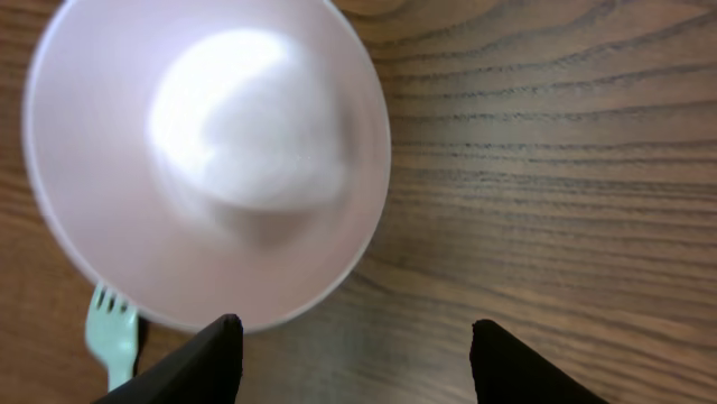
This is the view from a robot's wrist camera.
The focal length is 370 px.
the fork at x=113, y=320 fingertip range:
13.9 centimetres
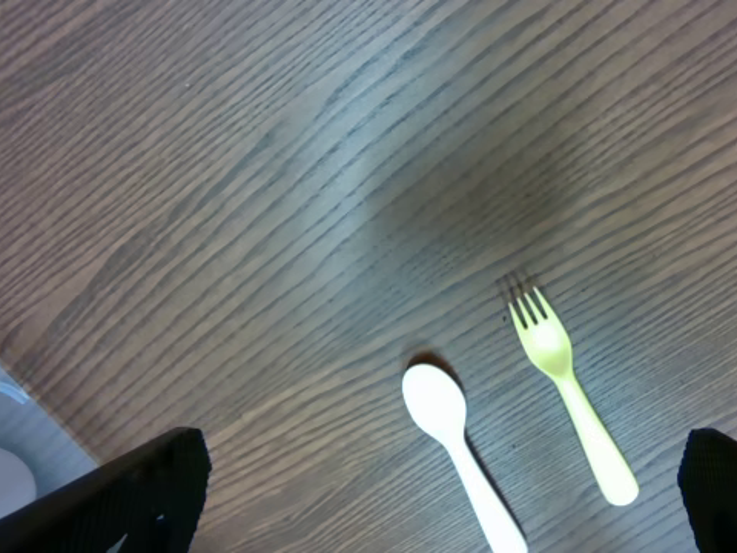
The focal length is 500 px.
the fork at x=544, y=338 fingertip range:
19.6 centimetres
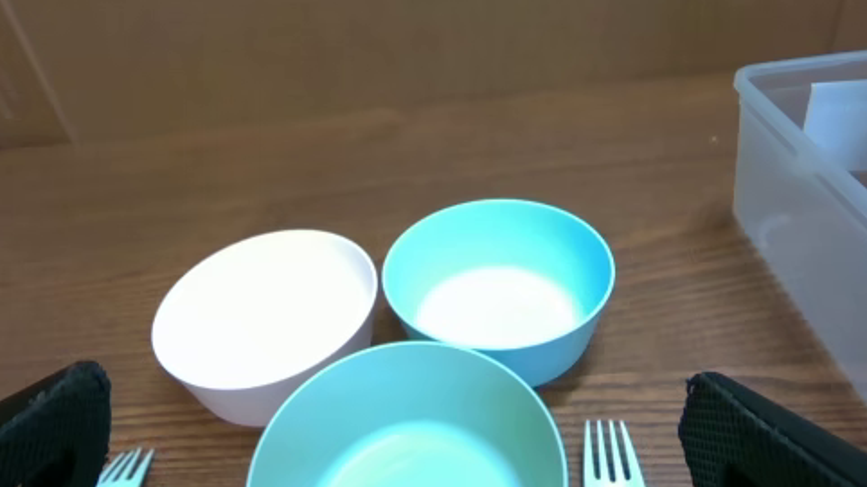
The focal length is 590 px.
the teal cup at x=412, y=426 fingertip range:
19.5 centimetres
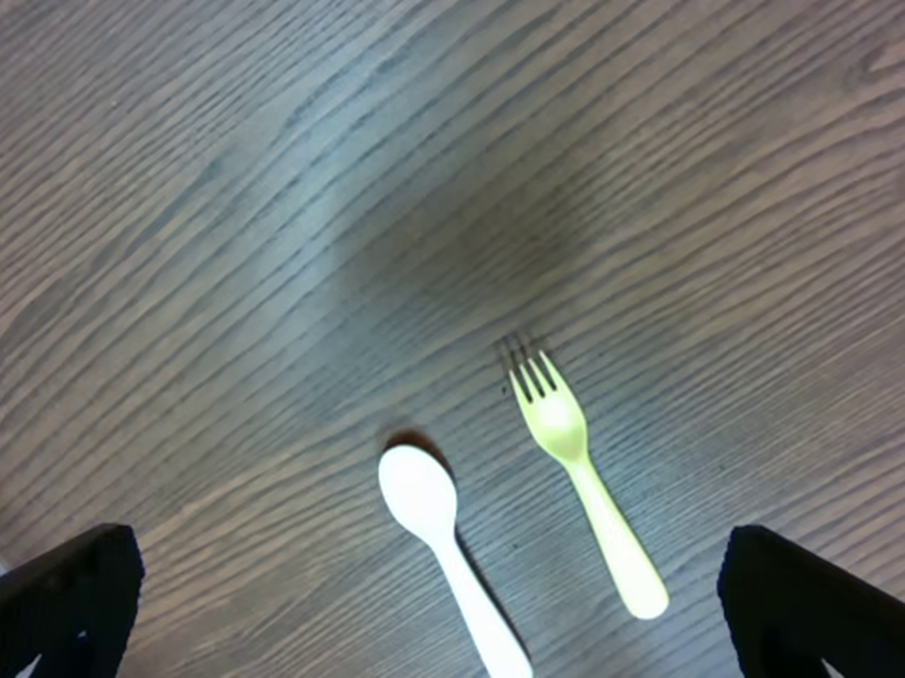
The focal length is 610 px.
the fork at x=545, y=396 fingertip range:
19.3 centimetres
